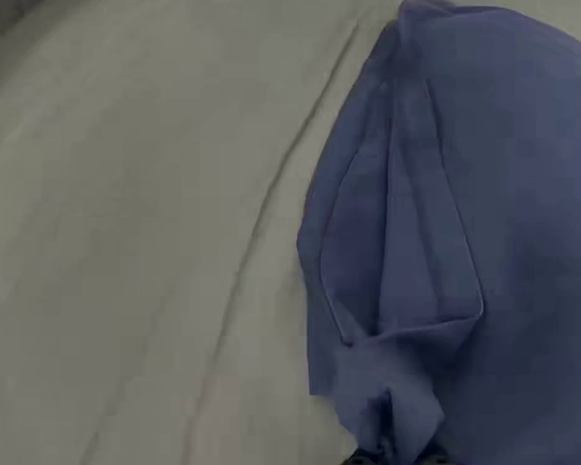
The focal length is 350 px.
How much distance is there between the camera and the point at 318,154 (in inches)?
6.91

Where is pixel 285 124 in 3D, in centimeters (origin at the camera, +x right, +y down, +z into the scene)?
(-0.5, -5.7, 18.5)

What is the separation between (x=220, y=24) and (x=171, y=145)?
5.40 inches

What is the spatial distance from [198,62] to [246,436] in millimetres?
221

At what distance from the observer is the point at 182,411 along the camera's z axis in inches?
4.59

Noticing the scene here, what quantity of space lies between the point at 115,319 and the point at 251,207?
0.07 m

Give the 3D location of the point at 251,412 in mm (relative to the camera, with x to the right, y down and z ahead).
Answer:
(-17, 62, 115)

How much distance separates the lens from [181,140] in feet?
0.60

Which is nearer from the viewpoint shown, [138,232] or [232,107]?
[138,232]

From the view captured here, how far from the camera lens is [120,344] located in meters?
0.13

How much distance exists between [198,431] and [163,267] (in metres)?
0.07

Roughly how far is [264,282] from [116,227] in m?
0.08

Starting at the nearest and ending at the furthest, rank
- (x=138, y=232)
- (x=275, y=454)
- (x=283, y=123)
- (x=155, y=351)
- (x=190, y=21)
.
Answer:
1. (x=275, y=454)
2. (x=155, y=351)
3. (x=138, y=232)
4. (x=283, y=123)
5. (x=190, y=21)

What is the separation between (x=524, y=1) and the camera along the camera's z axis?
343 mm

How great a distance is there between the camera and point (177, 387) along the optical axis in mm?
121

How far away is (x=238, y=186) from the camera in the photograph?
164 mm

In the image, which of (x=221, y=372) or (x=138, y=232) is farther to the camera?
(x=138, y=232)

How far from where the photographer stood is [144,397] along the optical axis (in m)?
0.12

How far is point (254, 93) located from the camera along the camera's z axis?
201 millimetres

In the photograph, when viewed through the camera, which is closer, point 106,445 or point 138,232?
point 106,445

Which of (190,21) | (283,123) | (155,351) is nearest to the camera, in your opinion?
(155,351)

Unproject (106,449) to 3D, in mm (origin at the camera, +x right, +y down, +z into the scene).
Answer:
(-77, 75, 108)

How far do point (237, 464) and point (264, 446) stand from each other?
0.01 m
